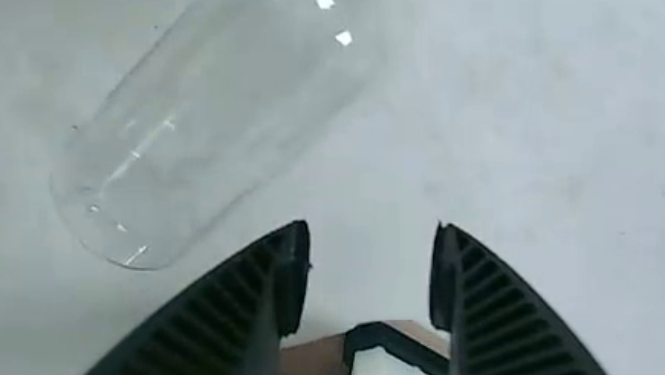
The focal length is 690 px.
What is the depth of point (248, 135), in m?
0.192
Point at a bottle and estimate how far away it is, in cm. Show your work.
Position in the image: (280, 43)
Edges: (186, 9), (317, 137)
Size in the image = √((317 − 186)² + (137 − 9)²) = 183 px
True size ≈ 4.8 cm
Distance = focal length × true size ÷ size in the image = 690 × 4.8 ÷ 183 = 18.1 cm
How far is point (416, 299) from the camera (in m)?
0.222
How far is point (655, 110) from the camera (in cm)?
18.2
